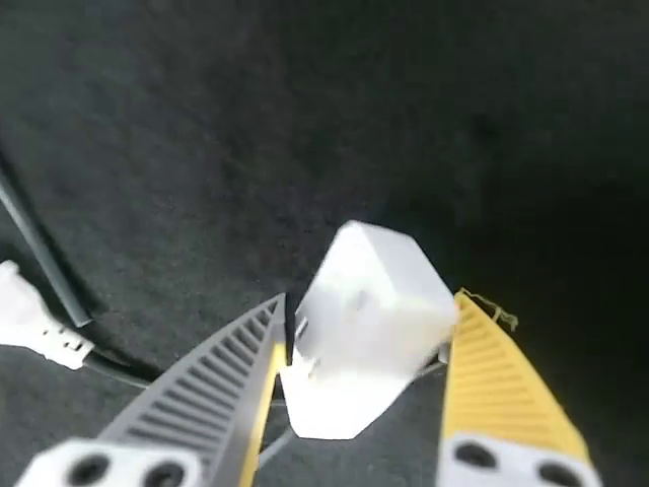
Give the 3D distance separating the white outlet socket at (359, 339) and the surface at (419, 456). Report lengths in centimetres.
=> approx. 6.4 cm
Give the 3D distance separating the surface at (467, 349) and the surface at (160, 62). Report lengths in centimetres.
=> approx. 11.0 cm
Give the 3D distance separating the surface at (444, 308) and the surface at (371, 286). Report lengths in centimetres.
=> approx. 1.7 cm
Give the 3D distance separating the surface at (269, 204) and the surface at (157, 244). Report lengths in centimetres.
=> approx. 3.9 cm
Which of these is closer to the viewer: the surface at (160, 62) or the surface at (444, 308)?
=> the surface at (444, 308)
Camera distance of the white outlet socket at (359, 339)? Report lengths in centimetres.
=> approx. 10.5 cm
